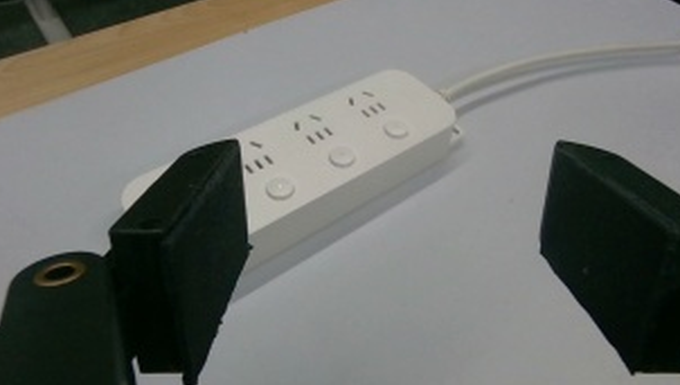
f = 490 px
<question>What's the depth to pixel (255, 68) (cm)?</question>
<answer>about 38.4 centimetres</answer>
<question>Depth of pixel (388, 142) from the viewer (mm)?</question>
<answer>about 292 millimetres</answer>
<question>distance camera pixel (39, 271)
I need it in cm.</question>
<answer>about 7.3 centimetres</answer>
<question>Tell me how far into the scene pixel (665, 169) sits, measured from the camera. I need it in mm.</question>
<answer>about 334 millimetres</answer>
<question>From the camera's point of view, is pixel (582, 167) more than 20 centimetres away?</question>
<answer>no</answer>
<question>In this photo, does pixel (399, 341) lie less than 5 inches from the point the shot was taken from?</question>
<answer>no</answer>
